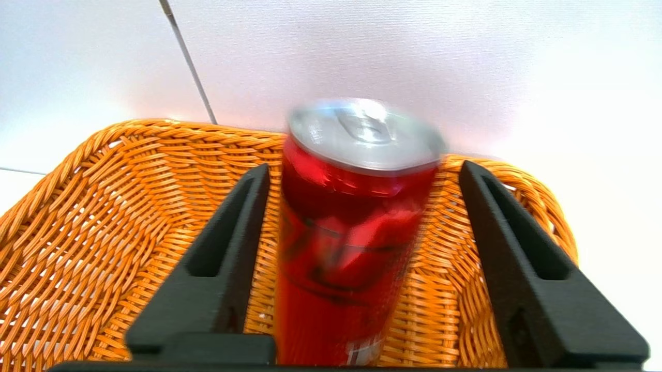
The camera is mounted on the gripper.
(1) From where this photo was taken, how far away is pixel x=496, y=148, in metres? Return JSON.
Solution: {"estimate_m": 0.210}
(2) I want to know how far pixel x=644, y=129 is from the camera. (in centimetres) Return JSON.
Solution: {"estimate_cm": 18.3}
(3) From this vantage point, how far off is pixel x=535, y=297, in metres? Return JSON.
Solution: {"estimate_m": 0.077}
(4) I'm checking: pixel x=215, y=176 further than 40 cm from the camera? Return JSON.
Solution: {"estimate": false}
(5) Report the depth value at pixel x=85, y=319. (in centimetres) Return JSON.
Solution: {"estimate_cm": 21.1}
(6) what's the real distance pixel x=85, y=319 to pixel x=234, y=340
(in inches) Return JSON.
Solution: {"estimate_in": 8.2}
